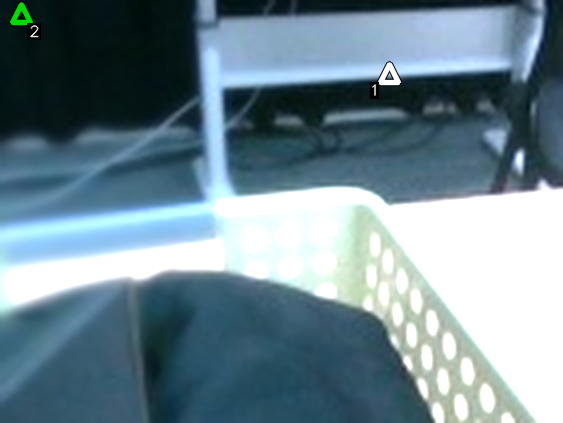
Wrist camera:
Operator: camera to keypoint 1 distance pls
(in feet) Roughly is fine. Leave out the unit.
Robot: 7
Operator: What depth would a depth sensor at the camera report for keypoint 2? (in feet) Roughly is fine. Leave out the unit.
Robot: 7
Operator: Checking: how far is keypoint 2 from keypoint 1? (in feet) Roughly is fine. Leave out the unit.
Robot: 3
